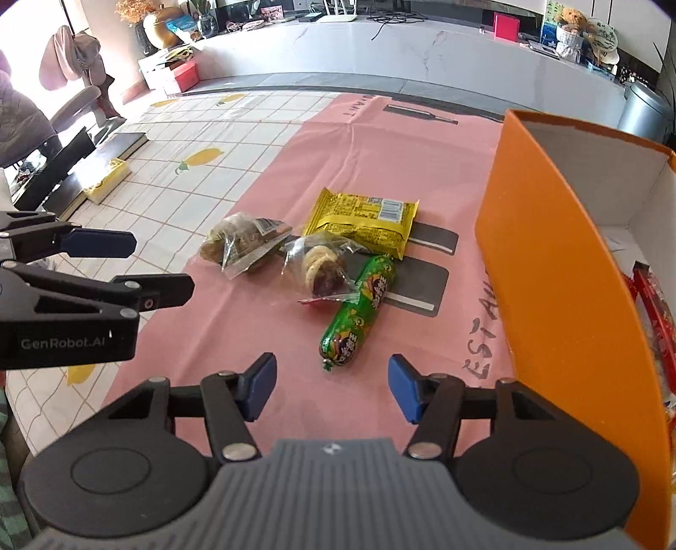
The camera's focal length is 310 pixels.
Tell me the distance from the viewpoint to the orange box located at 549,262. Looking through the camera, the orange box located at 549,262 is about 5.4 inches away.
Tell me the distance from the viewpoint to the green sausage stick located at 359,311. Looking through the camera, the green sausage stick located at 359,311 is about 7.7 inches away.
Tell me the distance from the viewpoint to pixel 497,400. Looking through the camera, pixel 497,400 is about 2.9 inches away.
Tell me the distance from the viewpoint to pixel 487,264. Looking through the camera, pixel 487,264 is about 8.8 inches away.
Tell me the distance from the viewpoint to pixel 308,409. Looking through the camera, pixel 308,409 is about 7.4 inches away.
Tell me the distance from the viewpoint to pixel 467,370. Looking through the camera, pixel 467,370 is about 7.4 inches away.
